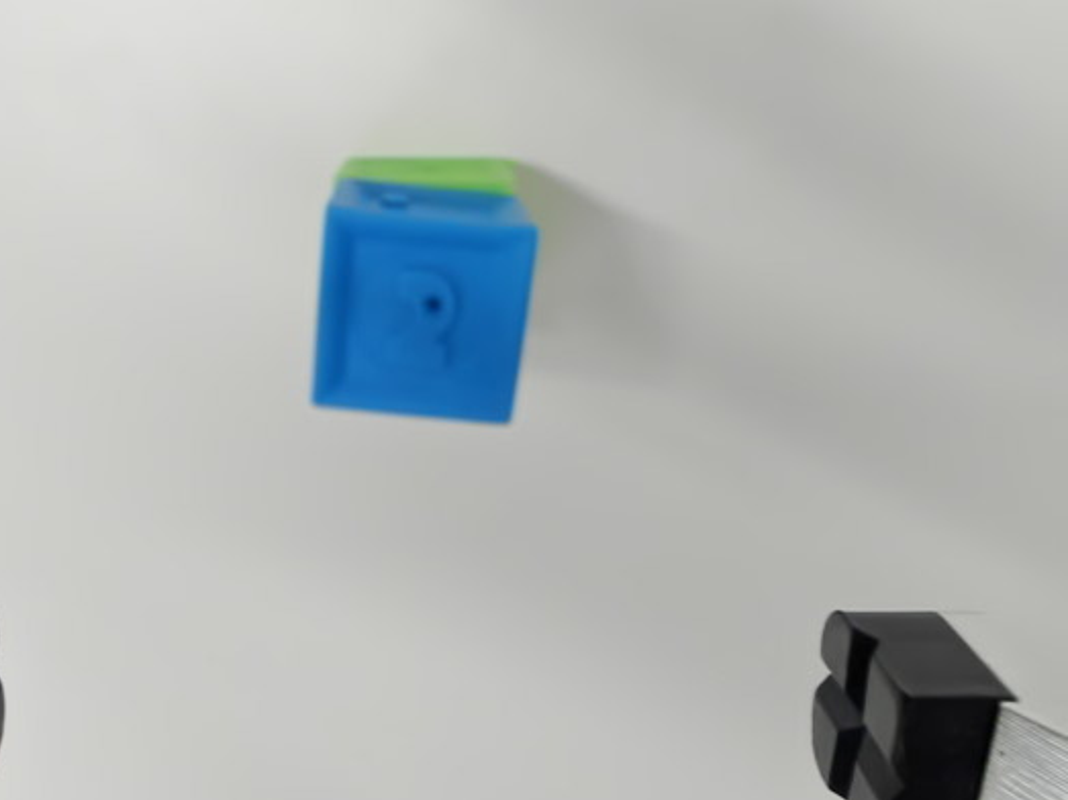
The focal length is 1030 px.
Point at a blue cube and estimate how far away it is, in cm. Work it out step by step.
Pixel: (429, 239)
Edges: (323, 277), (528, 294)
Apparent span = √((528 - 323)² + (294 - 277)²) = 206 px
Physical span ≈ 5.2 cm
Depth = focal length × physical span / apparent span = 1030 × 5.2 / 206 = 26.0 cm
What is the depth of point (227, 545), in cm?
39.9
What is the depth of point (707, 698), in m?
0.418
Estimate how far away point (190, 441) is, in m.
0.387
